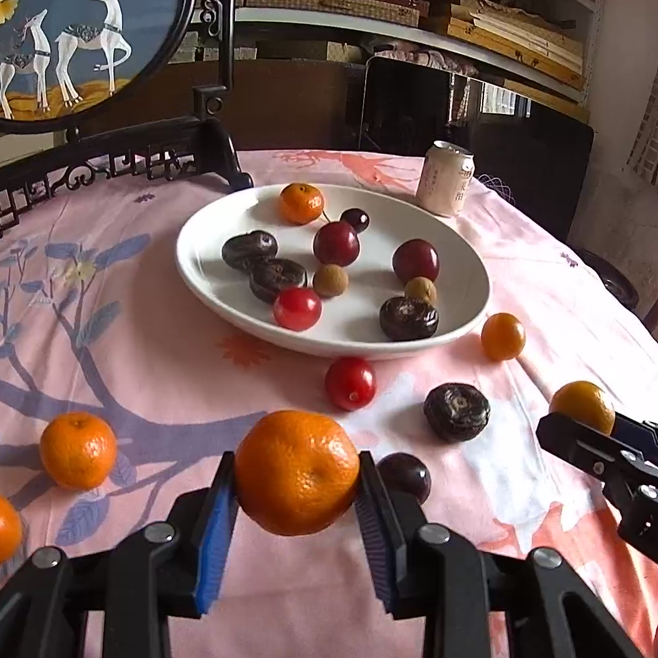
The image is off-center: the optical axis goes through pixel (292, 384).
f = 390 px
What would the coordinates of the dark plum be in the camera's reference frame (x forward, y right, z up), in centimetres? (17.5, 5.4, -5.5)
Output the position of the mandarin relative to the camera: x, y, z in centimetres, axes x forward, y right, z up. (10.1, 0.0, -2.9)
